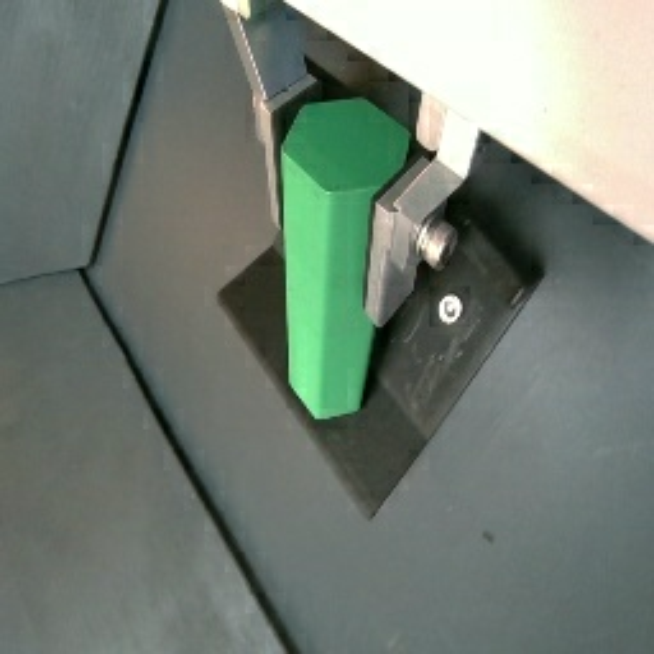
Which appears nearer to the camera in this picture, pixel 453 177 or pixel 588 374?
pixel 453 177

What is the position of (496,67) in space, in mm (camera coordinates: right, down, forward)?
(30, -33, 67)

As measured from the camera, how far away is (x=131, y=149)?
308 millimetres

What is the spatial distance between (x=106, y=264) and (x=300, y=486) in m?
0.228

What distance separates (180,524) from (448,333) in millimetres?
212

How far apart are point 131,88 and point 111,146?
3.9cm

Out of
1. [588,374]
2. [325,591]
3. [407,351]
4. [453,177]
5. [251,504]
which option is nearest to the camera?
[453,177]

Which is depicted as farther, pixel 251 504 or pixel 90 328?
pixel 90 328

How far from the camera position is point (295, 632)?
0.260m

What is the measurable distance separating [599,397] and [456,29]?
0.141 m

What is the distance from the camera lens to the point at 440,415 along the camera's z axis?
0.621 feet

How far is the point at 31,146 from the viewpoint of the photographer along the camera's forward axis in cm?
30.2

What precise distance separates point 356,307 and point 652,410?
0.119 m

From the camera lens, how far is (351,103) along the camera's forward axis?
0.131 metres

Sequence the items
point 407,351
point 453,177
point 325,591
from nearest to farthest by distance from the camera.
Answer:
1. point 453,177
2. point 407,351
3. point 325,591

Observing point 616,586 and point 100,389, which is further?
point 100,389

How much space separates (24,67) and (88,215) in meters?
0.086

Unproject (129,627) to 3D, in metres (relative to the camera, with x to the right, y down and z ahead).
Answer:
(-0.125, 0.148, 0.259)

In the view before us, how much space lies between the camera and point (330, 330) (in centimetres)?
14.8

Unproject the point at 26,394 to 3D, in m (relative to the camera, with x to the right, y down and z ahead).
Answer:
(-0.236, 0.041, 0.318)

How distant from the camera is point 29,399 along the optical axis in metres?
0.316

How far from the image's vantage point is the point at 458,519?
19.6cm

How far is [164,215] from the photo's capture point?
0.965ft
